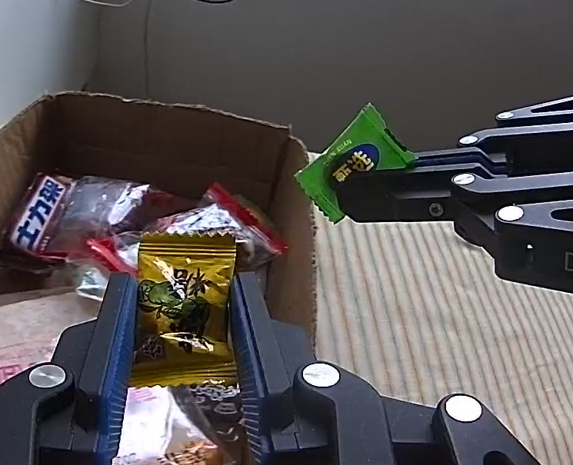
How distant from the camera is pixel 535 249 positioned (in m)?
0.11

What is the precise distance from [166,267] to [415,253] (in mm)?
231

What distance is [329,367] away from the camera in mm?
88

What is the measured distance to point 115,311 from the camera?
0.320 feet

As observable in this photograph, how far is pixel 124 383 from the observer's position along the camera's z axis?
3.52 inches

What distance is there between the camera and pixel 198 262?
0.12 m

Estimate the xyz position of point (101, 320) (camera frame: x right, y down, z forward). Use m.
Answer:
(-0.038, 0.019, 0.093)

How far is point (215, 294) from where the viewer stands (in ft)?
0.39

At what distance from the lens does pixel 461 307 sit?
0.29 meters

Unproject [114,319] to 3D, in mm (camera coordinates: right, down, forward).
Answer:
(-35, 19, 94)

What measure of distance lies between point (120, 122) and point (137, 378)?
21.1cm

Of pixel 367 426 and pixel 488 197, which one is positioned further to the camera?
pixel 488 197

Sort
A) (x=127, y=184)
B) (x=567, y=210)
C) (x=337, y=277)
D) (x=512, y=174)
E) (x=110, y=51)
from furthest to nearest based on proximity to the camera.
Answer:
(x=110, y=51) > (x=337, y=277) > (x=127, y=184) > (x=512, y=174) > (x=567, y=210)

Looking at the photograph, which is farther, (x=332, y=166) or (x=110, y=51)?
(x=110, y=51)

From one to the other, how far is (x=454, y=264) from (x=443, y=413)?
26.0 cm

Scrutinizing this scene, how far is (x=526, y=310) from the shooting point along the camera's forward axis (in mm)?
303

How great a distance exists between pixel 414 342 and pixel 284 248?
0.10 metres

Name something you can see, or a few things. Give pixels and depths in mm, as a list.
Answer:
- yellow candy packet (183, 307): 116 mm
- open cardboard box (293, 207): 259 mm
- green packet (351, 165): 165 mm
